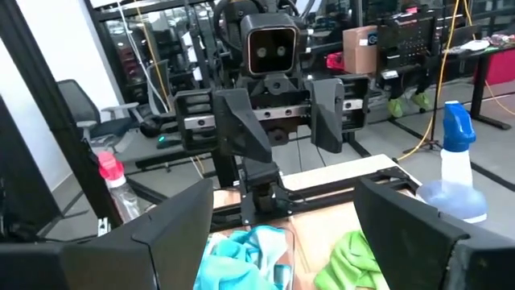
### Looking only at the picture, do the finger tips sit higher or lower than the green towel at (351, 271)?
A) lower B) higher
B)

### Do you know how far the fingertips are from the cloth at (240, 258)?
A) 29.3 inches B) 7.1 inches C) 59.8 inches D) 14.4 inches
D)

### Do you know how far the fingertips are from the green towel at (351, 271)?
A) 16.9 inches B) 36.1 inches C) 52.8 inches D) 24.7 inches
A)

